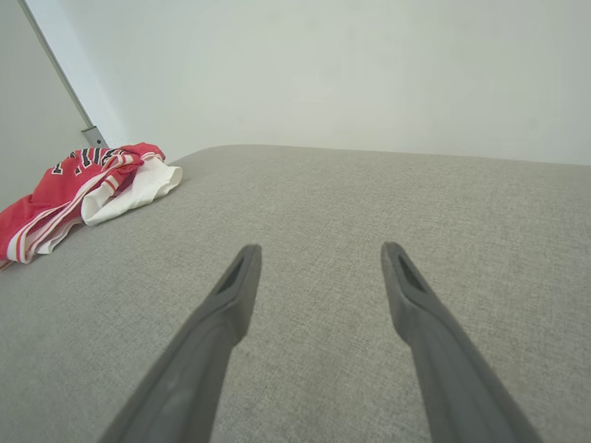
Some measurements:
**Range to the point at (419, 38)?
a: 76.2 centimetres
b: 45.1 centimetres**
b

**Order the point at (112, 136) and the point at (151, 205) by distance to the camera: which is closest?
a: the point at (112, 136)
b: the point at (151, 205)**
b

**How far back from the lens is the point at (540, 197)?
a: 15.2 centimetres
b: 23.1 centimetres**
b

